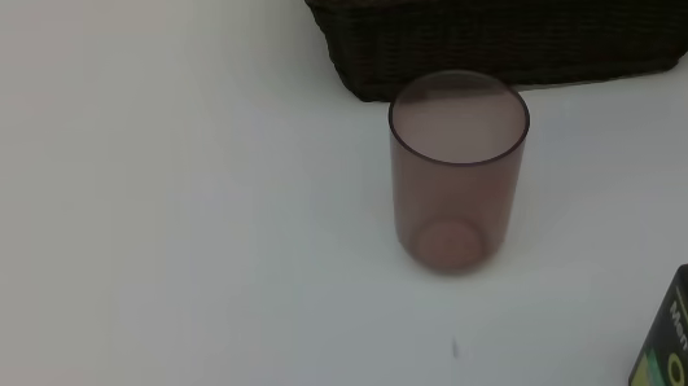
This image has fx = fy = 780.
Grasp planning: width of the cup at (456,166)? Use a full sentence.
Width-wise, the cup at (456,166) comes in at 0.061 meters.
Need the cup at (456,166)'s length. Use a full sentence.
Along its longest axis, the cup at (456,166) measures 0.106 meters.
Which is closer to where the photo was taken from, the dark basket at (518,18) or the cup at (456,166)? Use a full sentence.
Of the dark basket at (518,18) and the cup at (456,166), the camera is closer to the cup.
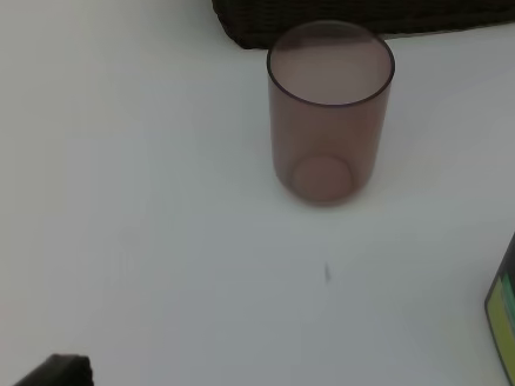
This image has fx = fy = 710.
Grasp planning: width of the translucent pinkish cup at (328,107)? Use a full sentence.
Width-wise, the translucent pinkish cup at (328,107) comes in at 0.061 meters.
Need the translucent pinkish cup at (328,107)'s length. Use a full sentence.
Along its longest axis, the translucent pinkish cup at (328,107) measures 0.106 meters.
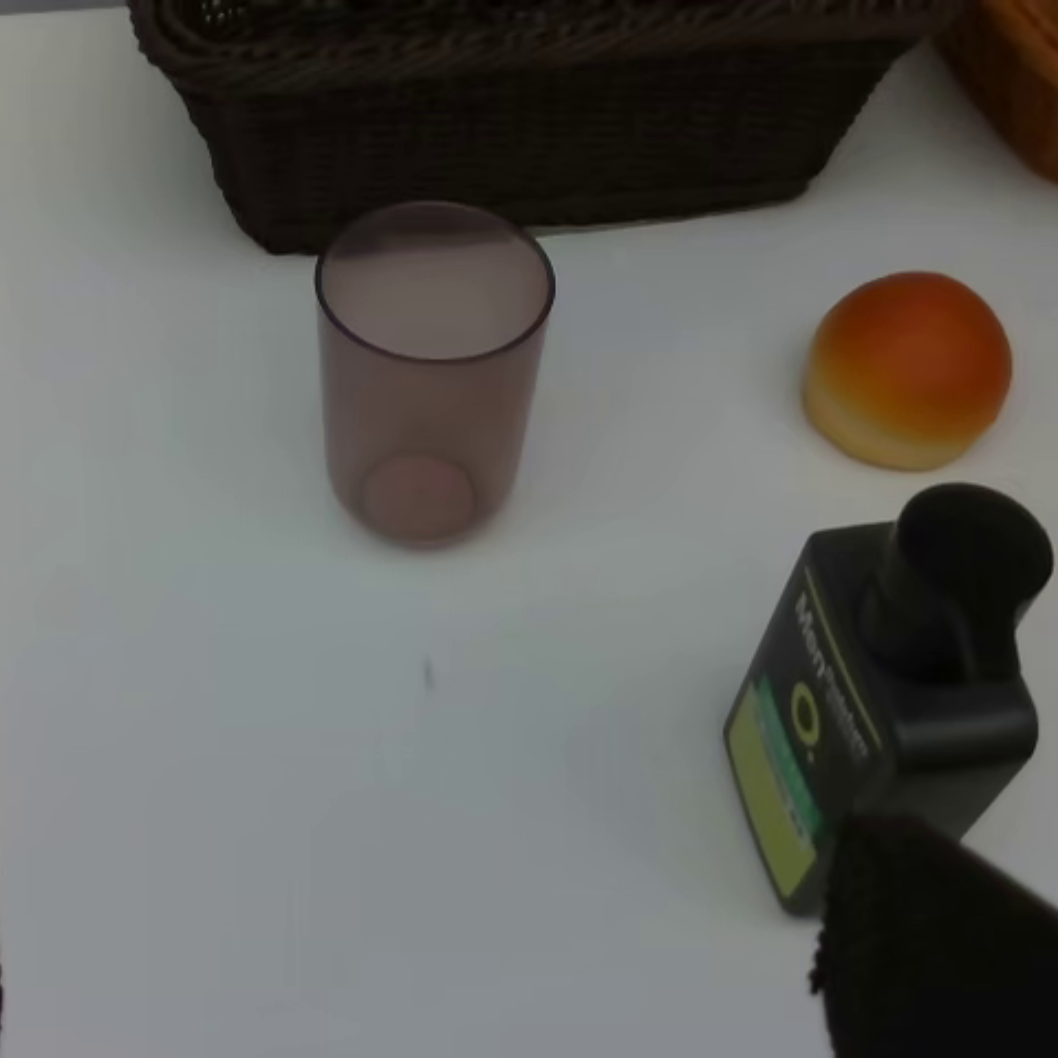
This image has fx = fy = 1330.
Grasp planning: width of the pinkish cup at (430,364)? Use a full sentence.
Width-wise, the pinkish cup at (430,364) comes in at 0.061 meters.
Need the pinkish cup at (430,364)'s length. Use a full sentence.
Along its longest axis, the pinkish cup at (430,364) measures 0.106 meters.
